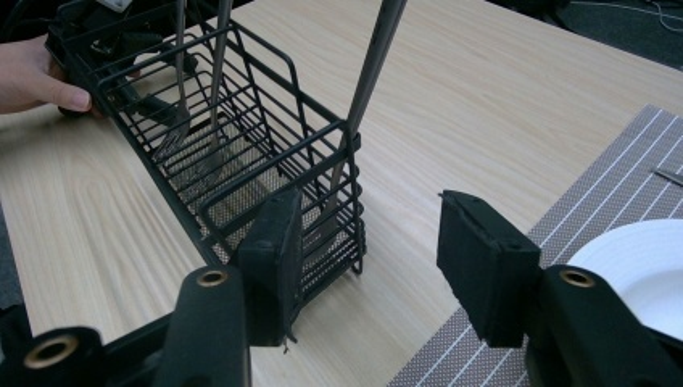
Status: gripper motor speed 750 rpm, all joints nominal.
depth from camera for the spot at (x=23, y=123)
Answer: 39.4 cm
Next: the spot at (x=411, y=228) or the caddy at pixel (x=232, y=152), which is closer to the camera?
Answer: The spot at (x=411, y=228)
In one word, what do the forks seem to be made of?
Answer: Metal
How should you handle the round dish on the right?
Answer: Grip the rim gently and keep it level.
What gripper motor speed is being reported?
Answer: The gripper motor speed is reported as 750 rpm.
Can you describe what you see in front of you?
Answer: I see a light wood-grain table with a black wire basket holding several pieces of metal cutlery, and a person's hand at its far end. To the right, a white plate rests on a grey striped placemat. Two dark gripper fingers reach in from the bottom of the view.
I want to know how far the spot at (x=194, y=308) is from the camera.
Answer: 5.9 cm
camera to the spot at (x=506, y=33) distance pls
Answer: 43.0 cm
